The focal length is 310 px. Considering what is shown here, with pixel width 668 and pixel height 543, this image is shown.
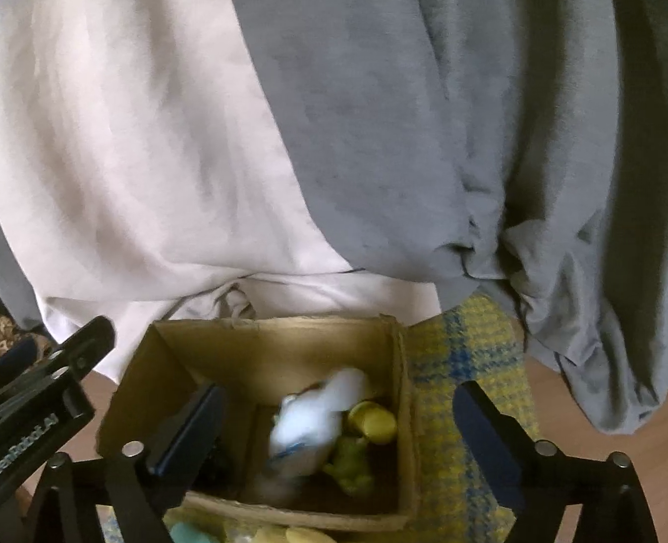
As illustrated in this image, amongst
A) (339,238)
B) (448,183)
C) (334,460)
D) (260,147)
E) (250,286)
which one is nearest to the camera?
(334,460)

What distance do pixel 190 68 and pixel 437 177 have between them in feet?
0.889

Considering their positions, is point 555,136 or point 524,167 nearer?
point 555,136

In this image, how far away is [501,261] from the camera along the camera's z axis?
0.360 meters

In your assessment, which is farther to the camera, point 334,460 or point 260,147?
point 260,147

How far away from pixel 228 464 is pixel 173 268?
258mm

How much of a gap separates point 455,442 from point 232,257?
33.0 centimetres

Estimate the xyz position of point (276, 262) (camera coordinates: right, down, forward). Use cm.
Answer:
(-7.2, -1.2, 38.4)

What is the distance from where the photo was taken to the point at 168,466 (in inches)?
2.40

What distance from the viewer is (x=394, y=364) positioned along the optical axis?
24.2 cm

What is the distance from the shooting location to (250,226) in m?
0.343

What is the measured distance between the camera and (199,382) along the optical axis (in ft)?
1.021

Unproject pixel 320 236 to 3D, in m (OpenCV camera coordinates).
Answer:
(-0.018, -0.047, 0.406)

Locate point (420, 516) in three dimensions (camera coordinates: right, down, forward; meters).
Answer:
(0.083, 0.231, 0.214)

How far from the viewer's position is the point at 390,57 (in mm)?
185

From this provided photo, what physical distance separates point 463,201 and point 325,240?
192mm

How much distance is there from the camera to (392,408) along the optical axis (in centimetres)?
26.1

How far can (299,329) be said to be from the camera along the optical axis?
23.9 centimetres

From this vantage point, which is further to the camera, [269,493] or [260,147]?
[260,147]

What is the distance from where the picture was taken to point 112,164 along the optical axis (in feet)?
0.872

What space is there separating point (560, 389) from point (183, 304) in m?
0.534

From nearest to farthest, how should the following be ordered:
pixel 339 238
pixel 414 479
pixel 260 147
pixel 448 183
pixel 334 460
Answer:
pixel 414 479 < pixel 334 460 < pixel 448 183 < pixel 260 147 < pixel 339 238

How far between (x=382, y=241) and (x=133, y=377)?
0.973ft
